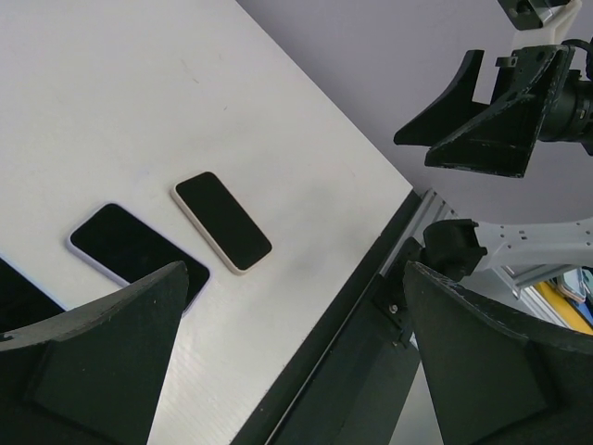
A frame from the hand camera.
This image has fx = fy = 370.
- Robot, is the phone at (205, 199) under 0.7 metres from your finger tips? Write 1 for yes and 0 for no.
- 1
